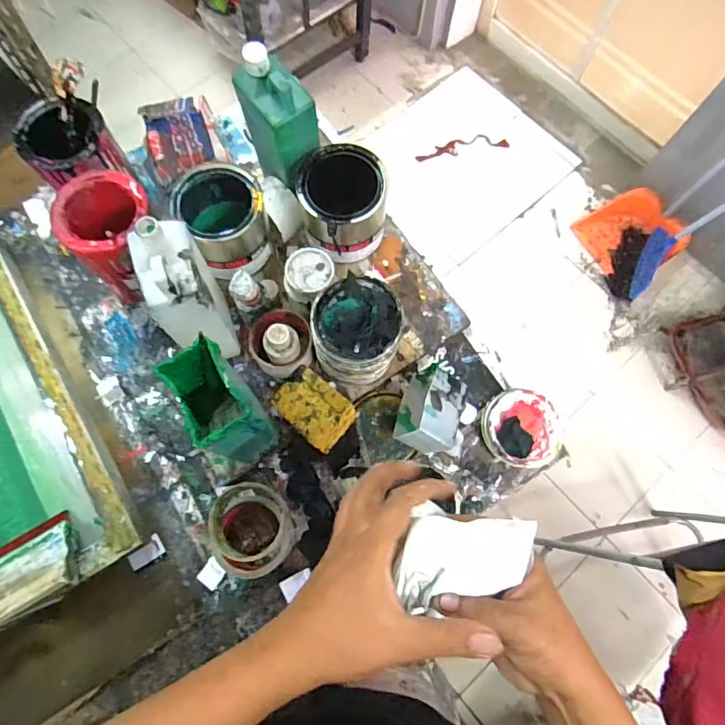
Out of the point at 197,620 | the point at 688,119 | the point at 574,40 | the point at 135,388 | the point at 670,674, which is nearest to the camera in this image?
the point at 197,620

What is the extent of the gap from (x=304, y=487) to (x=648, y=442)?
130.0cm

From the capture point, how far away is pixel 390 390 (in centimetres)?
66.3

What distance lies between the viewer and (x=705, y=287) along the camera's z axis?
1.64m

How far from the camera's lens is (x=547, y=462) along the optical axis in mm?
629

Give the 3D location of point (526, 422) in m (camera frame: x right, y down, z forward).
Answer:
(0.221, 0.083, 0.651)

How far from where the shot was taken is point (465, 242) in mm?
1727

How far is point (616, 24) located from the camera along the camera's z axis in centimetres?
160.3

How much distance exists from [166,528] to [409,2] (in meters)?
2.09

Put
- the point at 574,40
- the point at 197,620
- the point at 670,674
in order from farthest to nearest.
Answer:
1. the point at 574,40
2. the point at 670,674
3. the point at 197,620

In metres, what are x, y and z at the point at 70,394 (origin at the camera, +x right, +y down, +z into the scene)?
(-0.391, 0.043, 0.631)

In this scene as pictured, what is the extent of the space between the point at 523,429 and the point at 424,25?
1923 millimetres

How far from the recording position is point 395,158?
180.5cm

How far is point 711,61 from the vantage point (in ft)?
4.50

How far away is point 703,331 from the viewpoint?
1519 mm

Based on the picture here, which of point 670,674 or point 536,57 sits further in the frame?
point 536,57

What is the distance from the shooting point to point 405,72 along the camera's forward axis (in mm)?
1964

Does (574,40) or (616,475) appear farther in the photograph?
(574,40)

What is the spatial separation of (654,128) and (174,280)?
1730 millimetres

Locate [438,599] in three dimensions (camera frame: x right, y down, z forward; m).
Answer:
(0.051, 0.161, 0.321)

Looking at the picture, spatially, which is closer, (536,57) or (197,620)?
(197,620)

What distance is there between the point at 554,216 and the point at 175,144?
4.958ft

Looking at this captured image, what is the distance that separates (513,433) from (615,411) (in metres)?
1.08
